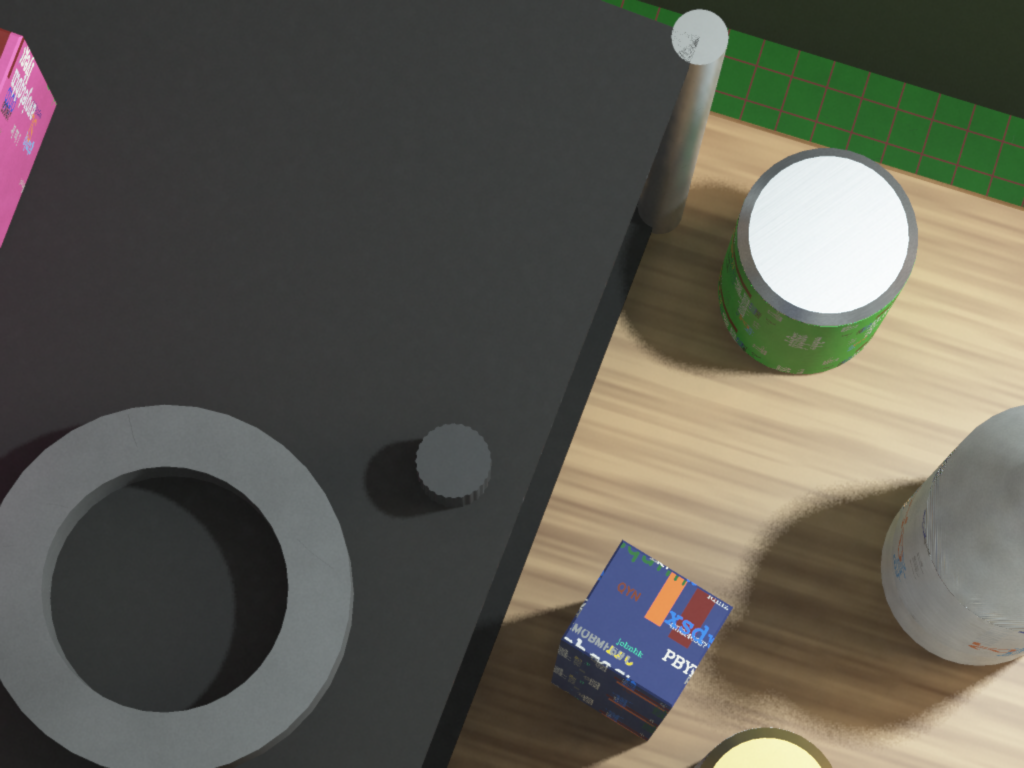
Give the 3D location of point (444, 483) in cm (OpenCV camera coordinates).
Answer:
(-2.1, 3.1, 116.2)

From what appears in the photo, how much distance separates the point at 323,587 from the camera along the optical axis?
1.157m

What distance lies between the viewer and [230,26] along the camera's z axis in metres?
1.209

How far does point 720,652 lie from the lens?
1464 millimetres

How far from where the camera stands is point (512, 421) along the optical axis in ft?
3.904

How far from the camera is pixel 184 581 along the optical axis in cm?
118.1

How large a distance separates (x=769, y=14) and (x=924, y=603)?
42.20 inches

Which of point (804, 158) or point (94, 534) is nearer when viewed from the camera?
point (94, 534)

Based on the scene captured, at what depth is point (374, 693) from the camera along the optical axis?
1.177 metres

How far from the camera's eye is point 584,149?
120.3 cm

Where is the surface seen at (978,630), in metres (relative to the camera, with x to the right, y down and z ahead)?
(0.167, 0.088, 1.347)

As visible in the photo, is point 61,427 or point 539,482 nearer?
point 61,427

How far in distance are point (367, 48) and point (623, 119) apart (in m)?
0.085

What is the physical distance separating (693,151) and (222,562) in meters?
0.265

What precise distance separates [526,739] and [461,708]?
1.16 inches

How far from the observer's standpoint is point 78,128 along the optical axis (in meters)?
1.203
